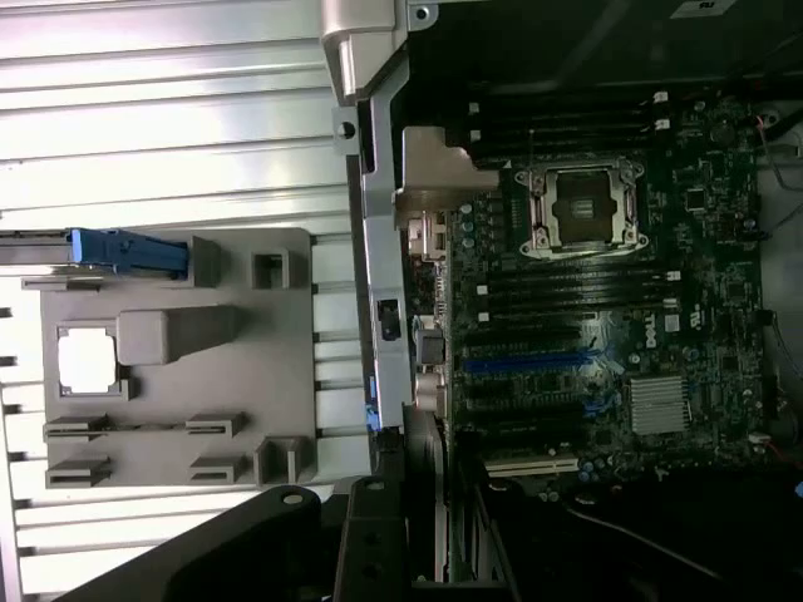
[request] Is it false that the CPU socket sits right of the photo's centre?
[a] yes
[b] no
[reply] [b]
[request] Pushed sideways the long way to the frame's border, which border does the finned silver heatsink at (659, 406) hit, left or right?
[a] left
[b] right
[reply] [a]
